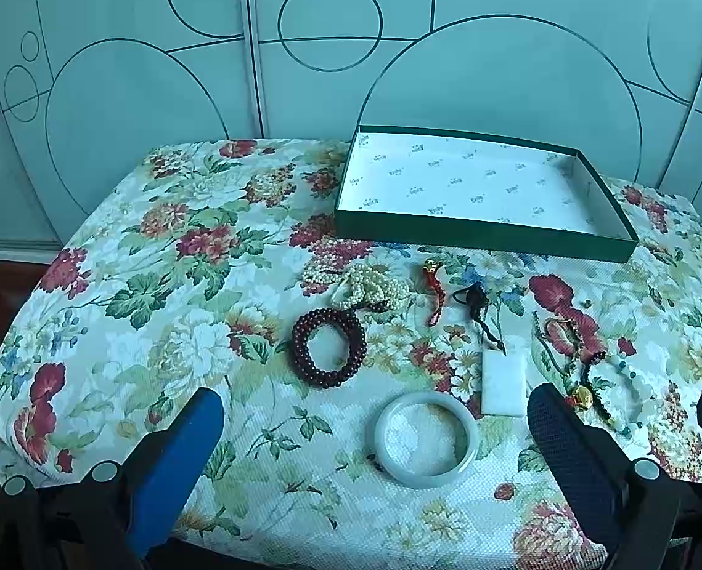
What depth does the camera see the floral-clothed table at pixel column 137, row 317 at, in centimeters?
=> ~31.6 cm.
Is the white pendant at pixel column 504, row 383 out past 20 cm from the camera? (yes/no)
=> Yes.
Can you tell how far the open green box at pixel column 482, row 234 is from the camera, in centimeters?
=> ~35.0 cm.
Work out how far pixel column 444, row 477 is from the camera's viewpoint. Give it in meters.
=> ~0.213 m.
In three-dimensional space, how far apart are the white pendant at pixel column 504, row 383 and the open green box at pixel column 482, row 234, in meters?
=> ~0.155 m.
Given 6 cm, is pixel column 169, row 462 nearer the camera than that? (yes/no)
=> No.
